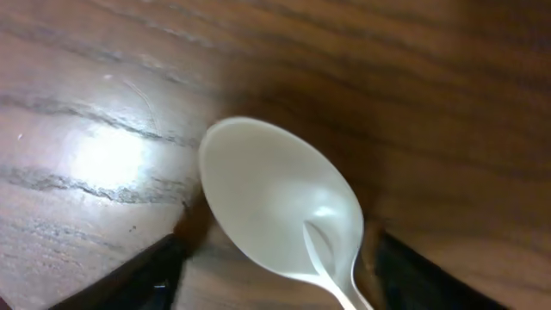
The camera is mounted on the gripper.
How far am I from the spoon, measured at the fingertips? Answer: 0.026 m
